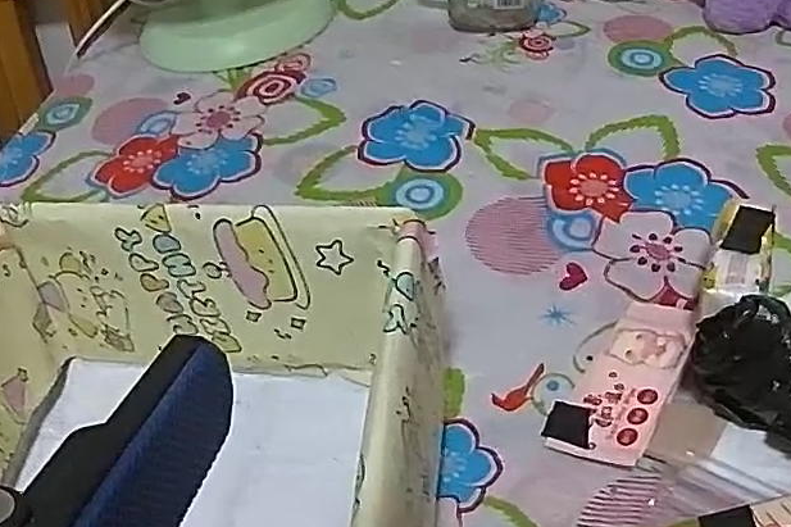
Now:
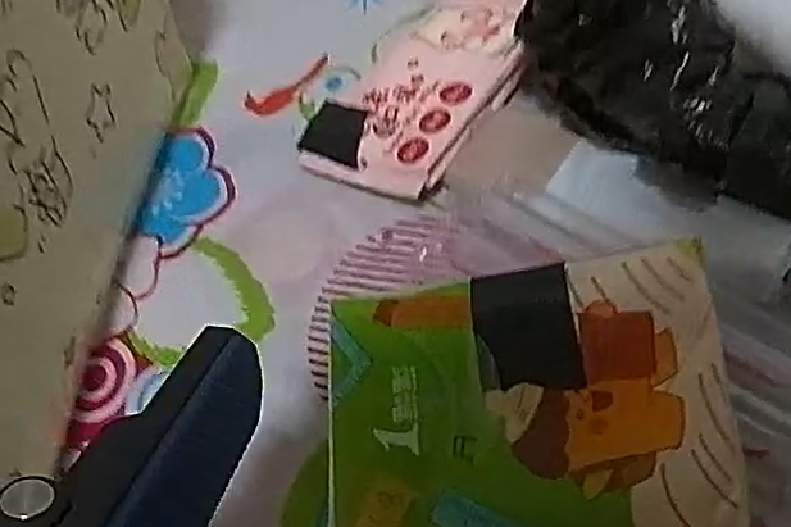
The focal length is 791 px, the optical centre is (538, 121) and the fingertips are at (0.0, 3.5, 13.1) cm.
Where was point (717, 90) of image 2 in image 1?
out of view
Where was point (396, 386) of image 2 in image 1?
out of view
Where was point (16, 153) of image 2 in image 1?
[420, 465]
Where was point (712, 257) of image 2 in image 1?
out of view
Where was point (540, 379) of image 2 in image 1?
out of view
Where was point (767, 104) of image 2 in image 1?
out of view
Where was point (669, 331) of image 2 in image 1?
out of view
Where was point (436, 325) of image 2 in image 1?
out of view
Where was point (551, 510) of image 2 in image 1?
out of view
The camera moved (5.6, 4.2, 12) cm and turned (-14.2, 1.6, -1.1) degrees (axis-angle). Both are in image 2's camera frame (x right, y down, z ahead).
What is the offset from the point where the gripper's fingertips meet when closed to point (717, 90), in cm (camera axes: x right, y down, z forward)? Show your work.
In image 1: out of view, so can't triangulate
Depth ≈ 17.5 cm
Right of the camera = (x - centre x) · depth / focal length = (717 - 538) · 17.5 / 791 = 4.0 cm
Down from the camera = (y - centre y) · depth / focal length = (90 - 121) · 17.5 / 791 = -0.7 cm
Offset = (right, down, depth) - fingertips = (4.0, -0.7, 17.5) - (0.0, 3.5, 13.1) = (4.0, -4.2, 4.4) cm
Between the fingers? no
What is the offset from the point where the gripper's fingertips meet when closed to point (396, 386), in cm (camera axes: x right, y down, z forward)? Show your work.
In image 1: out of view, so can't triangulate
Depth ≈ 13.0 cm
Right of the camera ≈ -2.5 cm
Down from the camera ≈ 4.6 cm
Offset = (right, down, depth) - fingertips = (-2.5, 4.6, 13.0) - (0.0, 3.5, 13.1) = (-2.5, 1.1, -0.1) cm
Between the fingers? maybe
